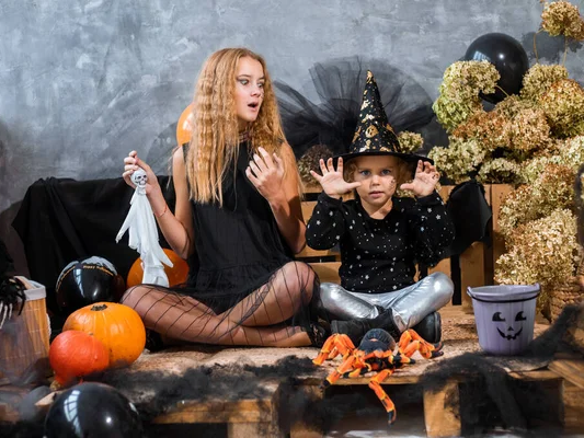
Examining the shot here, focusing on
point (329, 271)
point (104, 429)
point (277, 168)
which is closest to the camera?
point (104, 429)

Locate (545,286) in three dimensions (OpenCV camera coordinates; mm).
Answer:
(989, 263, 3112)

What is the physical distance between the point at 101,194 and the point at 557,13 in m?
2.38

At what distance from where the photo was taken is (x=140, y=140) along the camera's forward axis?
14.5ft

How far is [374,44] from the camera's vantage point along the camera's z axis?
4281 millimetres

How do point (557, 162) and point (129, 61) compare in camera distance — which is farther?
point (129, 61)

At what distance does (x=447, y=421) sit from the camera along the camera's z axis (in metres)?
2.36

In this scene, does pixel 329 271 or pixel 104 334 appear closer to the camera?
pixel 104 334

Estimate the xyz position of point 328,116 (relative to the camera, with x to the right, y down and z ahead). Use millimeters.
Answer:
(177, -500, 3901)

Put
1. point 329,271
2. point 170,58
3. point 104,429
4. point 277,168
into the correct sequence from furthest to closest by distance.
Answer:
point 170,58 → point 329,271 → point 277,168 → point 104,429

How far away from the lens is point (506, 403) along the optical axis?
2309mm

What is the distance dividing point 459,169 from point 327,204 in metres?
1.00

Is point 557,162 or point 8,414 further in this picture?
point 557,162

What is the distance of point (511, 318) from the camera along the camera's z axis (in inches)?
99.5

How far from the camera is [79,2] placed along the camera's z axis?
4.41m

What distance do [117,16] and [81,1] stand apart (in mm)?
218

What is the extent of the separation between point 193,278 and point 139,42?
1750 mm

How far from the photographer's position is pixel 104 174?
4416 millimetres

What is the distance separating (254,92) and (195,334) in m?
0.96

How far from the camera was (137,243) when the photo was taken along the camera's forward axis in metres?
3.14

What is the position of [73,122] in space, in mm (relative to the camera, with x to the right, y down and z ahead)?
(-1207, -537, 4433)

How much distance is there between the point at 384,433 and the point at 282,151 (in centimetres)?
123

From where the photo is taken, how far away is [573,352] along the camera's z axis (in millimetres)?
2368
